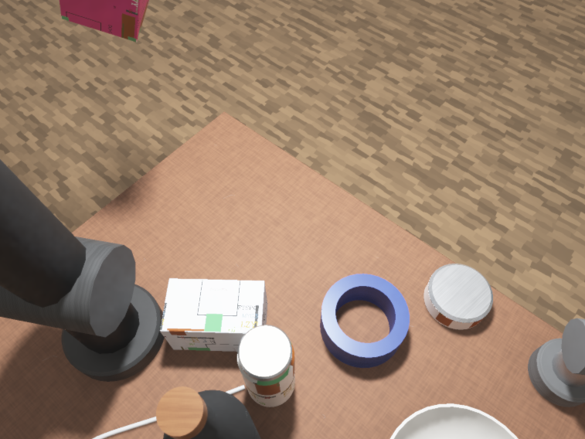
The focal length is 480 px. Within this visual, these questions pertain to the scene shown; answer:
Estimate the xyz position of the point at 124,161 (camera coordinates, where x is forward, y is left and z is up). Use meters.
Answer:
(1.757, 0.619, 0.214)

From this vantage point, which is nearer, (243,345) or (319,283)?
(243,345)

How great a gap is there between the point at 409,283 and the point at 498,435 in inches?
8.57

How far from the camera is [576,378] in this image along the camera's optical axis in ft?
1.783

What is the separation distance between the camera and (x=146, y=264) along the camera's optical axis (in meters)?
0.695

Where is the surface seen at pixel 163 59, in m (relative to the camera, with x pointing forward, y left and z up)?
(2.052, 0.554, 0.688)

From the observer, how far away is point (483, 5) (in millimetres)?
2231

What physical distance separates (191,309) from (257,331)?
0.386ft

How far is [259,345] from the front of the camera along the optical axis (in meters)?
0.489

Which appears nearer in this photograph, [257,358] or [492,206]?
[257,358]

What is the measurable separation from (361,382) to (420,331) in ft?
0.350

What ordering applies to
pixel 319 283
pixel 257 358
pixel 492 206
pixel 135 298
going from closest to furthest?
pixel 257 358, pixel 135 298, pixel 319 283, pixel 492 206

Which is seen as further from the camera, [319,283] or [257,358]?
[319,283]

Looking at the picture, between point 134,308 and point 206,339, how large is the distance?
0.333ft

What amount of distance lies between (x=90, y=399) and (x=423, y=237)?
120.5 cm

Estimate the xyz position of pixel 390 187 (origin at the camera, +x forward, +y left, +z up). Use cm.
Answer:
(168.3, -34.6, 11.3)

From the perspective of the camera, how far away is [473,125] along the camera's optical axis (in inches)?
72.22

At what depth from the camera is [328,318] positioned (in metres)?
0.599

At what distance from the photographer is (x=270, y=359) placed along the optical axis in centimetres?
48.2

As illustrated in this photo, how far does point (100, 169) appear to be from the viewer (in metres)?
1.737

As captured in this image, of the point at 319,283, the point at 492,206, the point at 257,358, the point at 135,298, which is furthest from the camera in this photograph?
the point at 492,206

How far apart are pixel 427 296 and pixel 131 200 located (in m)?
0.470

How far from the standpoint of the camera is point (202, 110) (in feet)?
6.201
